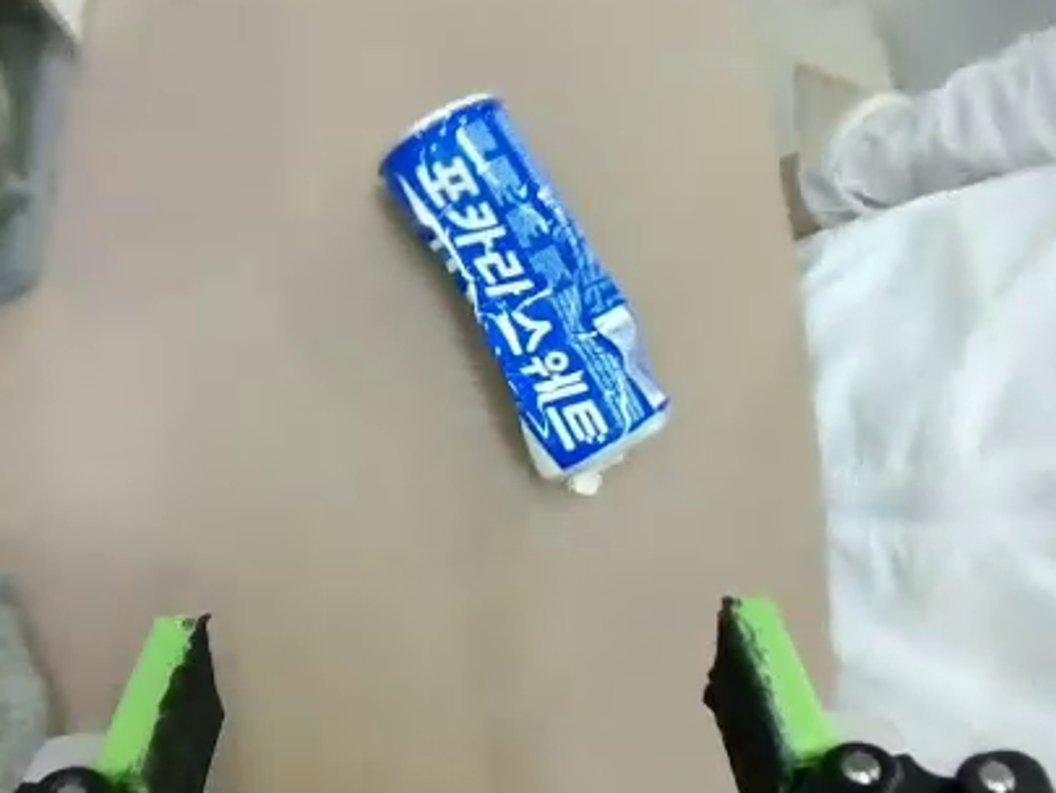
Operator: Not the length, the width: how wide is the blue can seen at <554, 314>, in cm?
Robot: 4.4 centimetres.
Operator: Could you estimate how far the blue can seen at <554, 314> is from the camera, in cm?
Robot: 30.0 centimetres.
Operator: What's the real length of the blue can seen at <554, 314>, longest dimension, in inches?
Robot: 4.9 inches.
